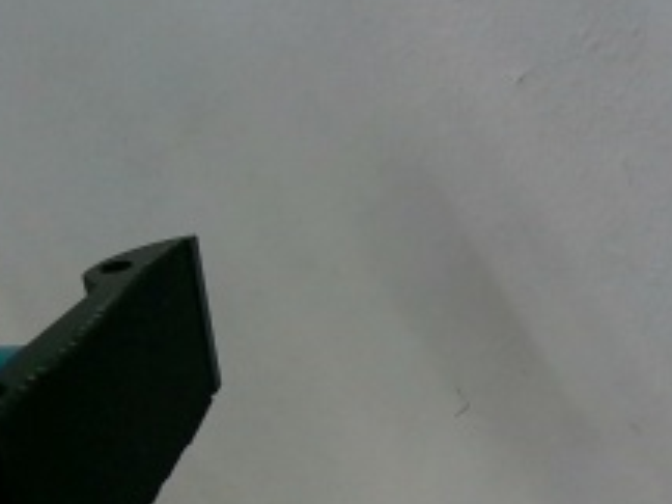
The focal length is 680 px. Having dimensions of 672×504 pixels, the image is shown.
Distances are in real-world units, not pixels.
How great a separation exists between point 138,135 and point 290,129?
0.043 meters

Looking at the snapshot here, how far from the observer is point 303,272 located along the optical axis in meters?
0.201

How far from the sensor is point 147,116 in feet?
0.667

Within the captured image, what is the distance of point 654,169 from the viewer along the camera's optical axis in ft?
0.612

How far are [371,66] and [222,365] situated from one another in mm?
97

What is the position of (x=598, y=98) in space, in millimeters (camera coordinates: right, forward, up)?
(76, 187, 45)

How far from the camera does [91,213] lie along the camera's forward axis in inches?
8.16

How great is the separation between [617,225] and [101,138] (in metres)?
0.150

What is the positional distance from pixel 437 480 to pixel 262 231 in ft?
0.297

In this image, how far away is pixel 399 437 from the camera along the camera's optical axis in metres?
0.202

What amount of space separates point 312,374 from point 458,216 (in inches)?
2.50

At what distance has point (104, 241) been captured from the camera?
0.208 meters

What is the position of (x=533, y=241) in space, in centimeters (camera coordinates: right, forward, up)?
(5.8, 19.2, 0.3)

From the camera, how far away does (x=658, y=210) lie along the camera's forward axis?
0.187 m

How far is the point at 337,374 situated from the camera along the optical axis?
0.665 feet

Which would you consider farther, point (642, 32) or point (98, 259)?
point (98, 259)

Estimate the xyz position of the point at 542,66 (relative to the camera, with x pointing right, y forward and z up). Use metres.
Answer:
(0.060, 0.188, 0.053)

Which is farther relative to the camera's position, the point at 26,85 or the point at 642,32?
the point at 26,85

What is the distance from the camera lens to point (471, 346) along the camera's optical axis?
7.76 inches
